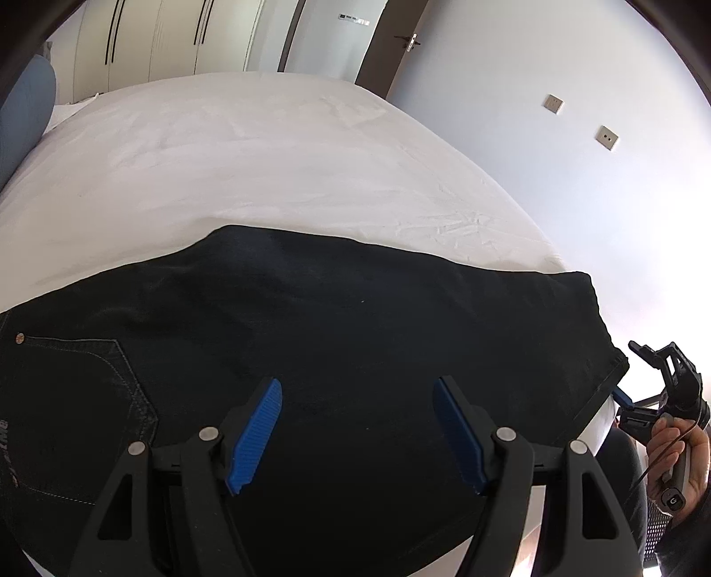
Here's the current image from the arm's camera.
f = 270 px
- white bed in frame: yes
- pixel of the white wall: 555,132
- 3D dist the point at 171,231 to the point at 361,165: 278 mm
